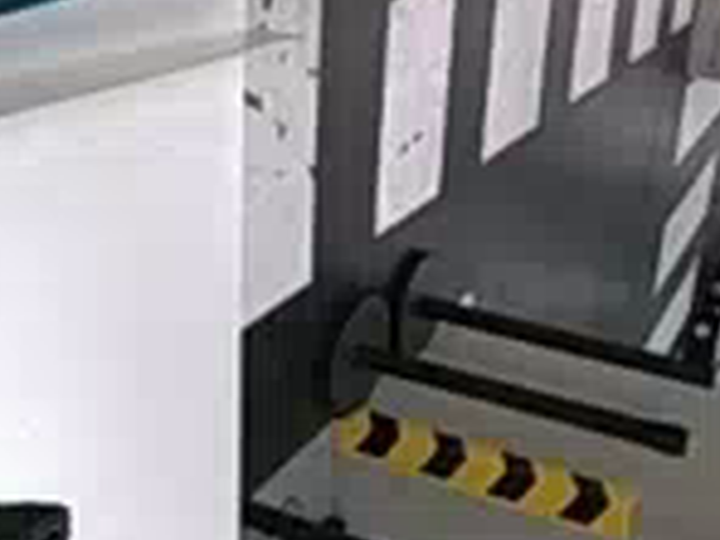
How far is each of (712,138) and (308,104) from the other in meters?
6.586

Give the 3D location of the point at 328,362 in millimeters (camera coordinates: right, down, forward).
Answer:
(-72, 230, 2713)

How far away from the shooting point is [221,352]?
0.744 metres

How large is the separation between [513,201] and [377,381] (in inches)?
44.69

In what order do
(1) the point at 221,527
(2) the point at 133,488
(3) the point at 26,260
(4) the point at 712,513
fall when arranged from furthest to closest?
1. (4) the point at 712,513
2. (1) the point at 221,527
3. (2) the point at 133,488
4. (3) the point at 26,260

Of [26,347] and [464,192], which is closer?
[26,347]

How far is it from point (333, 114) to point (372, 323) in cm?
64.3

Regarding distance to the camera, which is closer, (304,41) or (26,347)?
(26,347)

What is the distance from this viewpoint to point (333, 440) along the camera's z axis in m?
2.869

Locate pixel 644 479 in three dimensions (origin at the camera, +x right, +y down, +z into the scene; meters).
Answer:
(0.743, 0.543, 2.722)

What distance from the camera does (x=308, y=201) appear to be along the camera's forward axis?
242.1 centimetres

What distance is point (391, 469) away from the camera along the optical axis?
2.794m

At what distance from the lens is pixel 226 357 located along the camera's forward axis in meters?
0.750

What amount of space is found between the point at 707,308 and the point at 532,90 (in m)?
6.561

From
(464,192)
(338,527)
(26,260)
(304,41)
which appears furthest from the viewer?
(464,192)

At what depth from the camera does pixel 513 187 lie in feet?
12.356

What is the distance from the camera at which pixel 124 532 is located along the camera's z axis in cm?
69.5

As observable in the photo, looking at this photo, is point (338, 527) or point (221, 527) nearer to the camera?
point (221, 527)

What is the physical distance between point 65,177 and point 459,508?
240.7 cm

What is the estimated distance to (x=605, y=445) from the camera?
9.278 ft

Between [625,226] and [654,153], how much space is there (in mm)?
590

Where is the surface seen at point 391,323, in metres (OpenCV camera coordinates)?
(0.098, 0.149, 3.029)

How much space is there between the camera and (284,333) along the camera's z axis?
2.471 m
